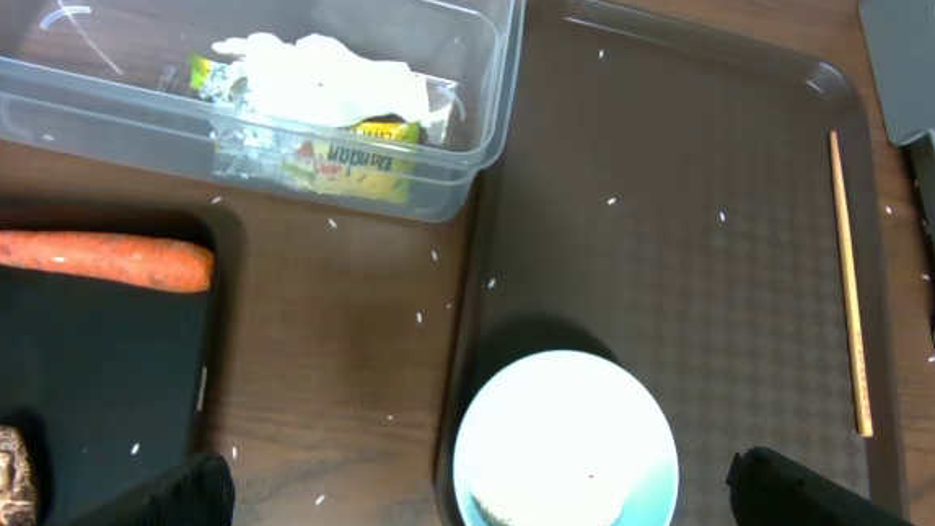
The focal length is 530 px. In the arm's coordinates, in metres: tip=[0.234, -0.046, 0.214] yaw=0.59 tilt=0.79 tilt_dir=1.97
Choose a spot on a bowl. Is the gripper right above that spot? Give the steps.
Bowl: pixel (566, 414)
Spot straight below the gripper: (408, 465)
Offset right in the picture ≈ 0.087 m
Offset up in the picture ≈ 0.028 m
Picture right, in the arm's axes = (cos(yaw), sin(yaw)) = (cos(0.59), sin(0.59)) = (0.831, 0.556)
Picture up, in the arm's axes = (-sin(yaw), cos(yaw)) = (-0.556, 0.831)
Move = offset right × picture right + offset up × picture up = 0.087 × (0.831, 0.556) + 0.028 × (-0.556, 0.831) = (0.057, 0.072) m
Goal = tip + move = (0.234, -0.046) + (0.057, 0.072) = (0.291, 0.026) m
Length of the move = √(0.057² + 0.072²) = 0.092 m
Lined up (within 0.02 m)? 0.092 ≥ 0.02, so no
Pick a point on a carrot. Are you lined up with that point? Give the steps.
Carrot: pixel (163, 264)
Spot straight below the gripper: (408, 465)
Offset right in the picture ≈ -0.137 m
Offset up in the picture ≈ 0.100 m
Picture right, in the arm's axes = (cos(yaw), sin(yaw)) = (cos(0.59), sin(0.59)) = (0.831, 0.556)
Picture up, in the arm's axes = (-sin(yaw), cos(yaw)) = (-0.556, 0.831)
Move = offset right × picture right + offset up × picture up = -0.137 × (0.831, 0.556) + 0.100 × (-0.556, 0.831) = (-0.169, 0.007) m
Goal = tip + move = (0.234, -0.046) + (-0.169, 0.007) = (0.065, -0.039) m
Length of the move = √((-0.169)² + 0.007²) = 0.169 m
Lined up (within 0.02 m)? 0.169 ≥ 0.02, so no
